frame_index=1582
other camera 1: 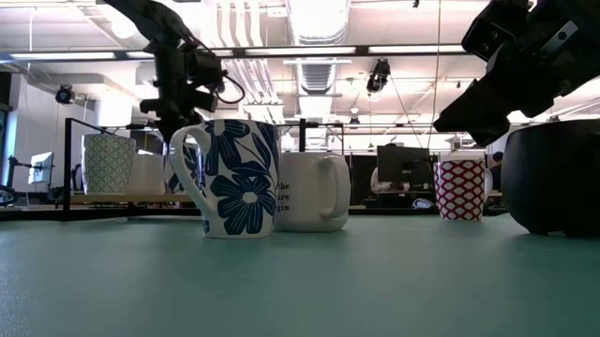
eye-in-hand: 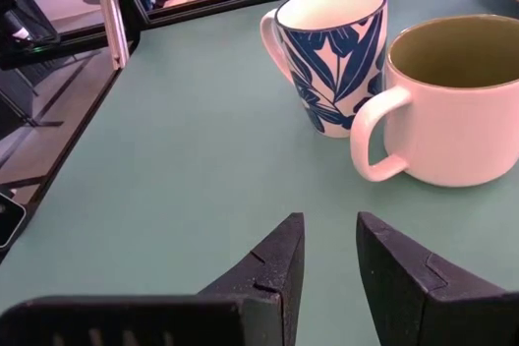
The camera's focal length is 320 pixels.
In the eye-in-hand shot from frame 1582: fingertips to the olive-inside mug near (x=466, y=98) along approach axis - 8.2 cm
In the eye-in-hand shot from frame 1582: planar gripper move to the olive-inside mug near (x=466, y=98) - Right: 7.5 cm and up: 3.5 cm
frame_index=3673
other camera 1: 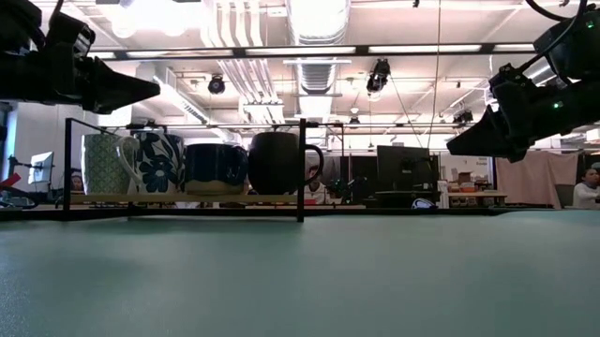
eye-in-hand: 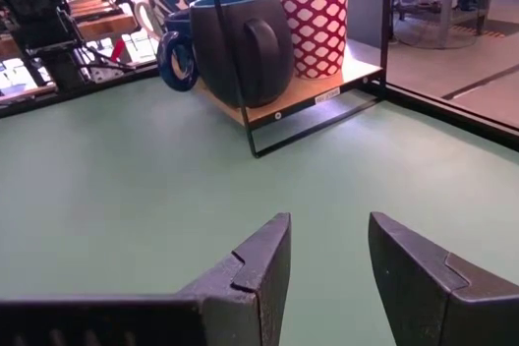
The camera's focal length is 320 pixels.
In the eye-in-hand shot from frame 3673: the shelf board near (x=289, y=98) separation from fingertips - 26.3 cm
